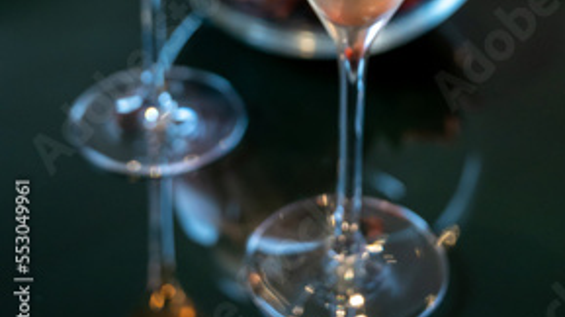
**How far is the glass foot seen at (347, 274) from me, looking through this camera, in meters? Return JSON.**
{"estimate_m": 0.606}

